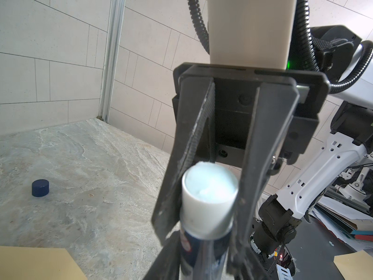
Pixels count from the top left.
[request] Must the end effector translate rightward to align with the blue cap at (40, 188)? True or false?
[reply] False.
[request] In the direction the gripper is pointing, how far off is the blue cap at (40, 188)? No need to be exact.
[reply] I'd say 20 cm.
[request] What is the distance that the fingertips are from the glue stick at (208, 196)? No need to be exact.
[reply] approx 5 cm
